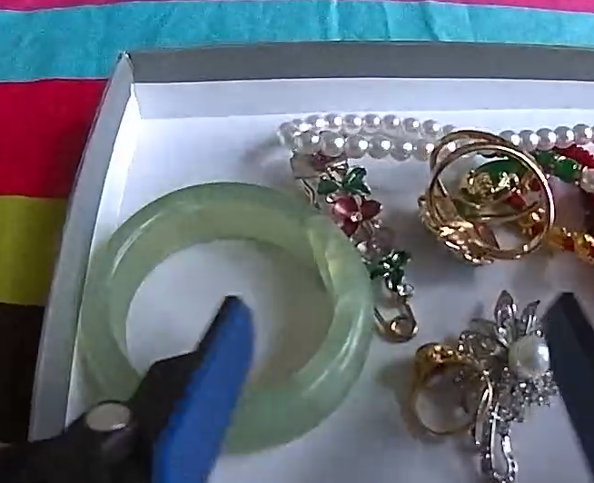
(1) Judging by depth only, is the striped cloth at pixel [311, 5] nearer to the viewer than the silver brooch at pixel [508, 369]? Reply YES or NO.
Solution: NO
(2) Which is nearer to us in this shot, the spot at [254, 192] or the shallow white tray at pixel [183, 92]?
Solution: the spot at [254, 192]
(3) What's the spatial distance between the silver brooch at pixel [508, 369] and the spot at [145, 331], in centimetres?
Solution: about 10.0 cm
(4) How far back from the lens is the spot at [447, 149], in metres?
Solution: about 0.168 m
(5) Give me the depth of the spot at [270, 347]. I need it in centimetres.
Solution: about 15.5 cm
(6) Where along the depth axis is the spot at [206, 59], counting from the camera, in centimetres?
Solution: about 19.3 cm
